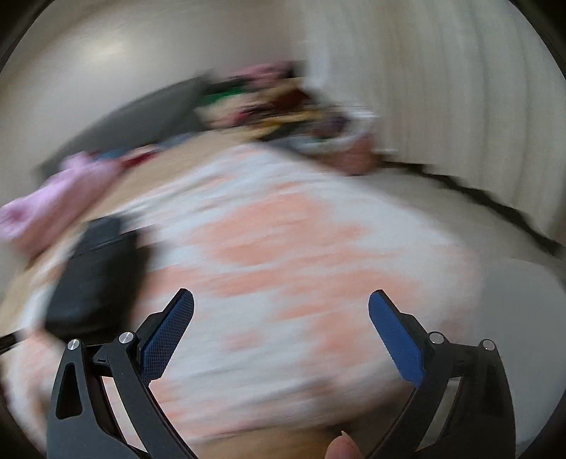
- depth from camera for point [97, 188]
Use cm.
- 93.9 centimeters
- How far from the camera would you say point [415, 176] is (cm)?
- 121.5 centimeters
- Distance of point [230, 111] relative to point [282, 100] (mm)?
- 431 millimeters
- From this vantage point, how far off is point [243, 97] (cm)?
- 146.4 centimeters
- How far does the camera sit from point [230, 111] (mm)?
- 1461 millimeters
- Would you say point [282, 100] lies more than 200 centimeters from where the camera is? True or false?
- false
